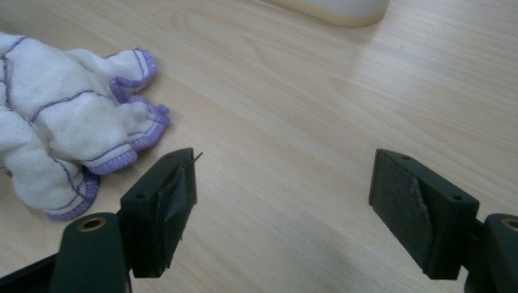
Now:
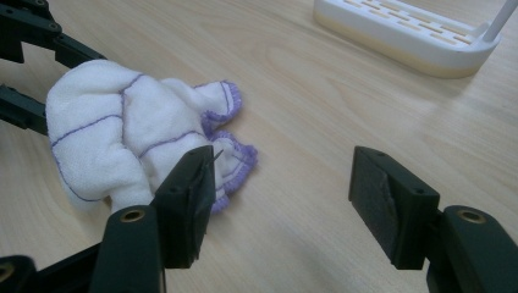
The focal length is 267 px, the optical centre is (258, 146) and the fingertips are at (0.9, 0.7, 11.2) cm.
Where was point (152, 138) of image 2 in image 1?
[41, 99]
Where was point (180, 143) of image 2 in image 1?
[74, 102]
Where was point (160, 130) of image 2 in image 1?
[50, 90]
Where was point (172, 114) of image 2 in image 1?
[62, 74]
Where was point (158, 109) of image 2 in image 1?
[45, 70]
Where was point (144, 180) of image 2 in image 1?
[36, 140]
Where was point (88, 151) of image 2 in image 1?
out of view
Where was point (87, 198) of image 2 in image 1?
out of view
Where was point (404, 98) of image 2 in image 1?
[317, 49]
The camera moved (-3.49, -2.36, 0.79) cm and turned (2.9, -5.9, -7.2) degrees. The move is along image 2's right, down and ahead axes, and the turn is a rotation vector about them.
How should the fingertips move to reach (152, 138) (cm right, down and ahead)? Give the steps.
Match in image 1: (41, 99)
Lens distortion: small
With the camera's turn undone = (41, 99) rotated by (-2.9, 5.9, 7.2) degrees = (91, 93)
Parallax in x = 91 - 152 = -61 px
Pixels from centre = 91 - 258 = -167 px
Depth = (focal length * move right - pixels from centre * move ahead) / parallax = (267 * (-3.49) - (-167) * 0.79) / (-61) = (-931.83 - (-131.93)) / (-61) = -799.9 / (-61) = 13.1 cm
Right of the camera = (x - centre x) * depth / focal length = (152 - 258) * 13.1 / 267 = -5.2 cm
Down from the camera = (y - centre y) * depth / focal length = (138 - 146) * 13.1 / 267 = -0.4 cm
From the fingertips = (right, down, depth) - fingertips = (-5.2, -0.4, 13.1) - (0.9, 0.7, 11.2) = (-6.1, -1.1, 1.9) cm
Between the fingers? no
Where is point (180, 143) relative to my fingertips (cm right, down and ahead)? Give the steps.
Match in image 1: (74, 102)
Lens distortion: small
With the camera's turn undone = (74, 102) rotated by (-2.9, 5.9, 7.2) degrees = (119, 99)
Parallax in x = 119 - 180 = -61 px
Pixels from centre = 119 - 258 = -139 px
Depth = (focal length * move right - pixels from centre * move ahead) / parallax = (267 * (-3.49) - (-139) * 0.79) / (-61) = (-931.83 - (-109.81)) / (-61) = -822.02 / (-61) = 13.5 cm
Right of the camera = (x - centre x) * depth / focal length = (180 - 258) * 13.5 / 267 = -3.9 cm
Down from the camera = (y - centre y) * depth / focal length = (143 - 146) * 13.5 / 267 = -0.2 cm
From the fingertips = (right, down, depth) - fingertips = (-3.9, -0.2, 13.5) - (0.9, 0.7, 11.2) = (-4.8, -0.9, 2.3) cm
Between the fingers? no
